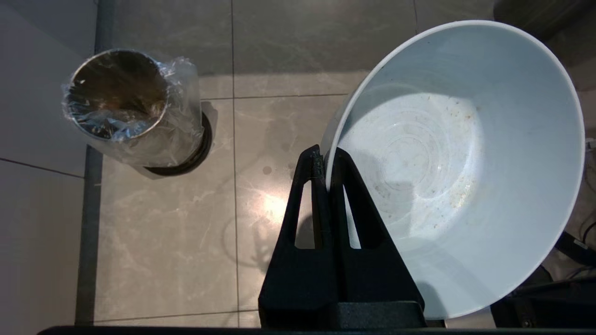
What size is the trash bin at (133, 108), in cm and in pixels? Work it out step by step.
True size ≈ 23.6 cm
Opposite edges: (133, 50), (133, 165)
Apparent size = 165 − 50 = 115 px
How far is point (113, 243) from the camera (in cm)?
80.5
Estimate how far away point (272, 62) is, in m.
0.919
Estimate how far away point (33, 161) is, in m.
0.583
